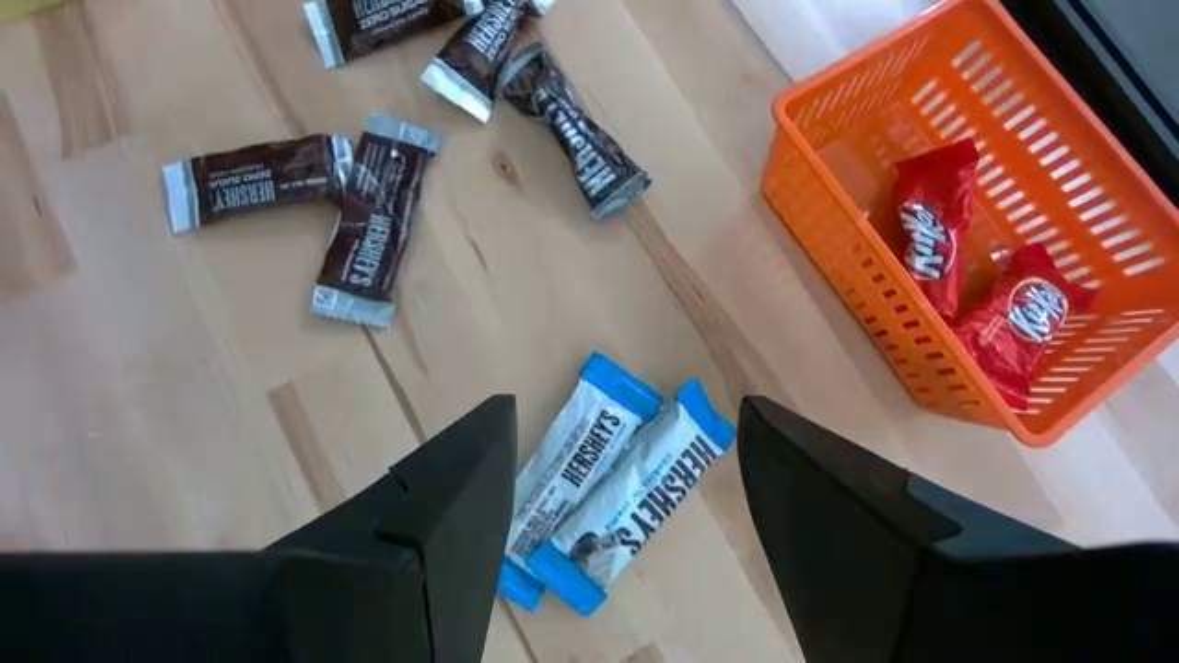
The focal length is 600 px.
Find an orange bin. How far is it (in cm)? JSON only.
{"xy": [885, 74], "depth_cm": 25.0}
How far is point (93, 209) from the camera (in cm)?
24.3
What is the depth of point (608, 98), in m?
0.28
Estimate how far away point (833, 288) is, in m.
0.27
